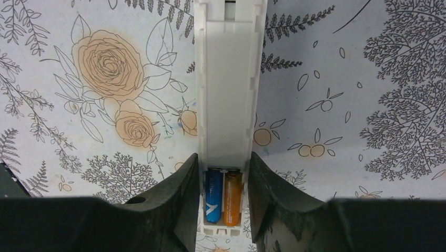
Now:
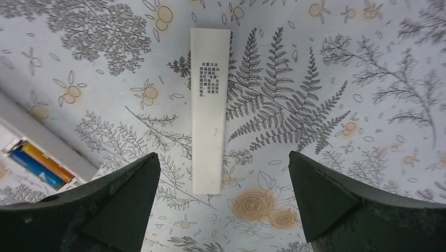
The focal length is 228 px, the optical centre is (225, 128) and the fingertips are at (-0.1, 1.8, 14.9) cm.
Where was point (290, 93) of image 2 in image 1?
out of view
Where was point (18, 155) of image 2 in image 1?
[213, 176]
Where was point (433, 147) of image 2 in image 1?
out of view
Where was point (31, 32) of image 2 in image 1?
[362, 85]
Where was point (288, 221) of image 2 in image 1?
out of view
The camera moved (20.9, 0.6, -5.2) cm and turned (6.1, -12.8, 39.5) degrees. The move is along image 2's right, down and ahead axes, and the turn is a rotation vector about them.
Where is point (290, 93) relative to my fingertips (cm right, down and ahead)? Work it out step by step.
In image 1: out of view, so can't triangulate
Estimated depth ≈ 19.0 cm
Right of the camera = (x − centre x) × depth / focal length = (290 − 225) × 19.0 / 228 = 5.4 cm
Down from the camera = (y − centre y) × depth / focal length = (93 − 128) × 19.0 / 228 = -2.9 cm
Offset = (right, down, depth) − fingertips = (5.4, -2.9, 19.0) − (-0.1, 1.8, 14.9) = (5.5, -4.7, 4.1) cm
Is that point where the fingertips would close? no
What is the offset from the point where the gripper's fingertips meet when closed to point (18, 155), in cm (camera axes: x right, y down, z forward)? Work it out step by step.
In image 1: (213, 176)
Lens distortion: small
Corrected for the turn = (213, 176) rotated by (-6.1, 12.8, -39.5) degrees = (305, 181)
Disparity in x = 305 − 18 = 287 px
Pixels from centre = 305 − 225 = 80 px
Depth = (focal length × move right − pixels from centre × move ahead) / disparity = (228 × 20.9 − 80 × (-5.2)) / 287 = (4765.2 − (-416)) / 287 = 5181.2 / 287 = 18.1 cm
Right of the camera ≈ -16.6 cm
Down from the camera ≈ 2.1 cm
Offset = (right, down, depth) − fingertips = (-16.6, 2.1, 18.1) − (-0.1, 1.8, 14.9) = (-16.5, 0.3, 3.2) cm
Is that point where the fingertips would close? no
